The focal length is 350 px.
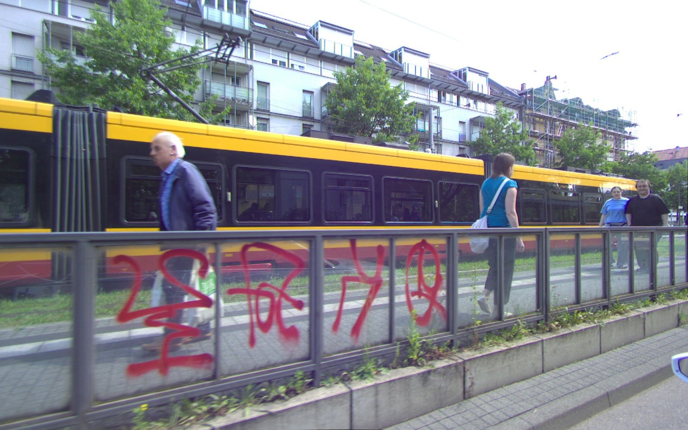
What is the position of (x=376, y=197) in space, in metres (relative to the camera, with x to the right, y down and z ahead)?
(0.81, -0.52, 9.48)

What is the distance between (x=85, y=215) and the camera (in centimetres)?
631

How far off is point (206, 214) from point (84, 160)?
5.29m

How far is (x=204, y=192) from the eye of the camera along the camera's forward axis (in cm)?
274

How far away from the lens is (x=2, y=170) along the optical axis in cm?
565

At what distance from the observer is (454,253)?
2.81 metres

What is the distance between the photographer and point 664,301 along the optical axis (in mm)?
4656

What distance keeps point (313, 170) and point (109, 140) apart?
4.15 meters

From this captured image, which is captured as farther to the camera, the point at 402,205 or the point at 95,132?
the point at 402,205

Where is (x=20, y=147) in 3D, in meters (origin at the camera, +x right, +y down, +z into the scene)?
(-5.43, -1.12, 5.87)

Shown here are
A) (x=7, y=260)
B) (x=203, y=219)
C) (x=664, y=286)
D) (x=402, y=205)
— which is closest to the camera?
(x=203, y=219)

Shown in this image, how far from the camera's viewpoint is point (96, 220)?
6.51 m

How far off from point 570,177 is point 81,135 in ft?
52.3

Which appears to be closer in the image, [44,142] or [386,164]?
[44,142]

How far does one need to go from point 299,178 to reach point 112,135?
5335 mm

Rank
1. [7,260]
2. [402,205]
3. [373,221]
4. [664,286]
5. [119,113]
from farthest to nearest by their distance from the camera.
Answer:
[402,205]
[373,221]
[119,113]
[7,260]
[664,286]

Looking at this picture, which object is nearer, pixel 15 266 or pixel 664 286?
pixel 664 286

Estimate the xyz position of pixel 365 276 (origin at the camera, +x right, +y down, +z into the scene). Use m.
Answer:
(0.44, 1.36, 8.44)

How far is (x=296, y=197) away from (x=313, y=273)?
111 inches

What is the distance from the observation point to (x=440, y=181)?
35.1 ft

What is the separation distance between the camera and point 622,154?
50.9 metres

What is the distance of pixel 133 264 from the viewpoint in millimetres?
6614

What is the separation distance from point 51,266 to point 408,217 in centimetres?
795
